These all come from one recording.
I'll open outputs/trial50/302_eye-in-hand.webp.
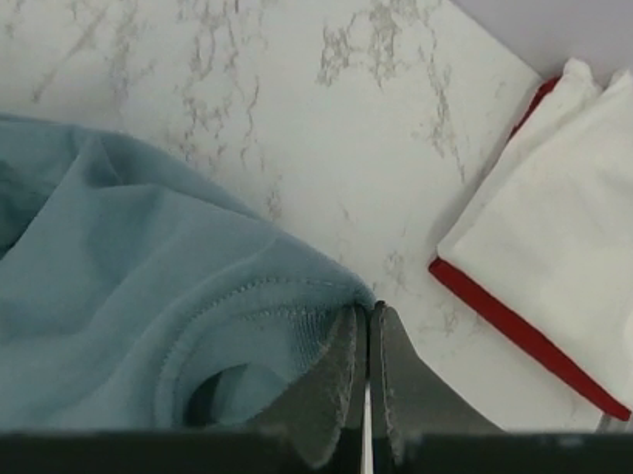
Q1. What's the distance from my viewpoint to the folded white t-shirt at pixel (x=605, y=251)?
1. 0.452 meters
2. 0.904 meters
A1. 1

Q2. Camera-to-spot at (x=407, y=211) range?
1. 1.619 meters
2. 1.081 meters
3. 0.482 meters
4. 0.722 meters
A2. 3

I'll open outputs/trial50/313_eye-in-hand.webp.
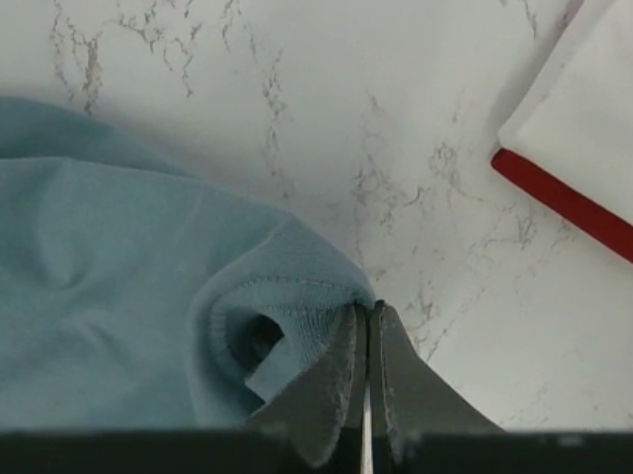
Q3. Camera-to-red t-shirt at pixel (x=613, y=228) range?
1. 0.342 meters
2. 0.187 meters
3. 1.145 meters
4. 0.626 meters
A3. 1

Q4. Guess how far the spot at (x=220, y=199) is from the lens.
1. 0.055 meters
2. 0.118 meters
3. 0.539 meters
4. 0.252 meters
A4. 4

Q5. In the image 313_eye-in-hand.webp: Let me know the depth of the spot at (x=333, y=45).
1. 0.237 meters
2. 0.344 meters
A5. 2

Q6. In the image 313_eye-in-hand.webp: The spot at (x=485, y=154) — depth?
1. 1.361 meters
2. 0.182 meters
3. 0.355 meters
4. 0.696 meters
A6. 3

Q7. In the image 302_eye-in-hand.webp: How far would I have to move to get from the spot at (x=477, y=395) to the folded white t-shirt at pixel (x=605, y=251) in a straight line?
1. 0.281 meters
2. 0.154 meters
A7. 2

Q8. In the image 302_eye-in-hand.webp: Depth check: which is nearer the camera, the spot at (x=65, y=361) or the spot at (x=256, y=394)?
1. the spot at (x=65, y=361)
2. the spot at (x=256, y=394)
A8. 2

